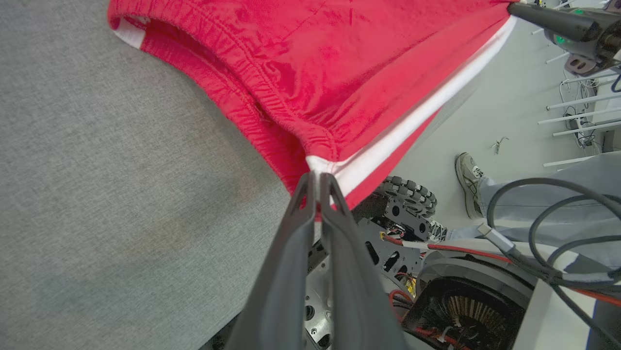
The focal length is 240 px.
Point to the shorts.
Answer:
(330,73)

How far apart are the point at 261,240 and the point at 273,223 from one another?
0.018m

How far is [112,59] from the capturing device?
152 millimetres

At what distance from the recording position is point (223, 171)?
187 mm

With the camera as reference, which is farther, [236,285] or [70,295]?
[236,285]

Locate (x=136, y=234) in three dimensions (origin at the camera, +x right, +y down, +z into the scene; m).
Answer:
(-0.118, 0.045, 0.156)

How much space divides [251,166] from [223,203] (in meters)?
0.037

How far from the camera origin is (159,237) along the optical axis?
6.45 inches

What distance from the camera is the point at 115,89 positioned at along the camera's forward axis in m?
0.153

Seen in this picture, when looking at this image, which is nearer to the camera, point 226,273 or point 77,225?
point 77,225

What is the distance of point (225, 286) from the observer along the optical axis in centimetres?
19.0

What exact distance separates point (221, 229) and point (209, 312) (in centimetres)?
6.6

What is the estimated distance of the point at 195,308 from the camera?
0.177 meters

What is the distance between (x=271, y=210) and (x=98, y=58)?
163 mm

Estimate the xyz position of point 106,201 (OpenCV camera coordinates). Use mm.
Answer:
(-131, 22, 148)

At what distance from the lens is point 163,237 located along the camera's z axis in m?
0.165

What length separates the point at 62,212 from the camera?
5.37 inches

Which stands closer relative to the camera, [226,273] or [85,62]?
[85,62]
